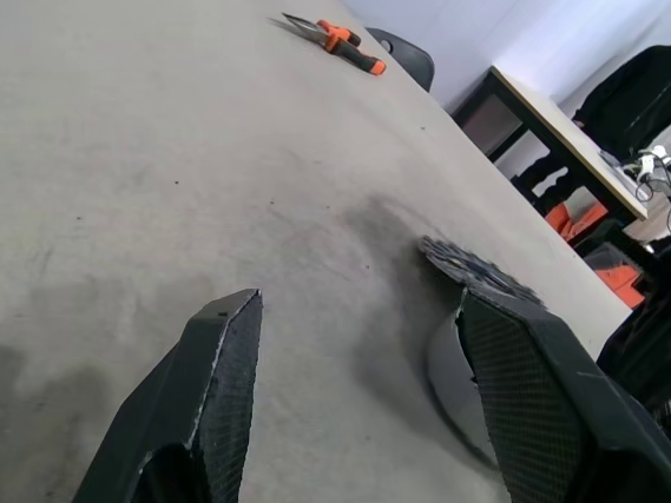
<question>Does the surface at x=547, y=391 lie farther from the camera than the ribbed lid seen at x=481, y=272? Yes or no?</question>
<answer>no</answer>
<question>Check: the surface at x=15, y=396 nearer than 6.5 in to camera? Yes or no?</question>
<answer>yes</answer>
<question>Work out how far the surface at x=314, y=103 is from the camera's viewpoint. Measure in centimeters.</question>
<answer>~30.1 cm</answer>
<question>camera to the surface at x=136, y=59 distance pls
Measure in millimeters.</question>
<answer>~204 mm</answer>
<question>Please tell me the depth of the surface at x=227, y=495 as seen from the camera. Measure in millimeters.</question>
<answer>~76 mm</answer>
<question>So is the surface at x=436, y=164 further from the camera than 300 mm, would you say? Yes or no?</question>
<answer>yes</answer>
